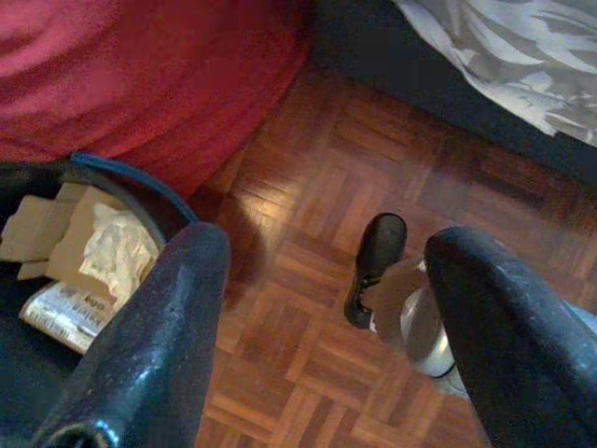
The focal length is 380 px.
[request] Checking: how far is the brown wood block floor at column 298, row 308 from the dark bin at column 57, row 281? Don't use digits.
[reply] Thirty-seven centimetres
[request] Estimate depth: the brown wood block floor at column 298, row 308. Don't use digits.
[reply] Sixty-six centimetres
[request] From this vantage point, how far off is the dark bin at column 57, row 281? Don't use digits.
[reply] Fifty-three centimetres
